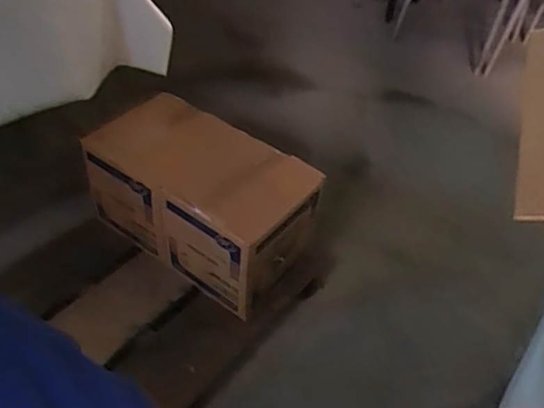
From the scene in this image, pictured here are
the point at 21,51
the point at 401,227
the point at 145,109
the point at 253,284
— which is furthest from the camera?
the point at 401,227

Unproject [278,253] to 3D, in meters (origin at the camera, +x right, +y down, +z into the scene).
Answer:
(0.016, 0.119, 1.303)

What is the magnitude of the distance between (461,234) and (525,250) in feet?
0.705

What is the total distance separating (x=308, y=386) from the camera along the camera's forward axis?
1.383 metres

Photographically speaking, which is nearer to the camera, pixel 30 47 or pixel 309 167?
pixel 30 47

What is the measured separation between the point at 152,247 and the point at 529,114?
1080mm

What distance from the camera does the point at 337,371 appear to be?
54.91 inches

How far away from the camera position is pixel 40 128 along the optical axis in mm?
1496

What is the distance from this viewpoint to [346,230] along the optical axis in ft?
6.551

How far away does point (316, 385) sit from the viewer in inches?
54.38

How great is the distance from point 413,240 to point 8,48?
141.2cm

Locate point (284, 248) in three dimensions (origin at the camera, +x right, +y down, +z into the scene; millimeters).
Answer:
(30, 108, 1315)

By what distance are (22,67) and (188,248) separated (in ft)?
1.860

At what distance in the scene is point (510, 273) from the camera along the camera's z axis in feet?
5.742

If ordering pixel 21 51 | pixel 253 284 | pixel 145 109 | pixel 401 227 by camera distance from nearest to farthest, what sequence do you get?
pixel 21 51 → pixel 253 284 → pixel 145 109 → pixel 401 227

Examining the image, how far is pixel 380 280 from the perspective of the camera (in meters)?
1.916

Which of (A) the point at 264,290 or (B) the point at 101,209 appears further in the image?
(B) the point at 101,209

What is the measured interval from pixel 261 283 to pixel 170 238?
0.266 m

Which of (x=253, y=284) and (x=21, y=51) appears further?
(x=253, y=284)

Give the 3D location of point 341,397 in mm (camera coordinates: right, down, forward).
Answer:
(178, 492, 1368)

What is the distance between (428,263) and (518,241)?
11.90 inches

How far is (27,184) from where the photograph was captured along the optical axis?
1.638 m

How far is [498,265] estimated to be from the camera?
5.898 ft
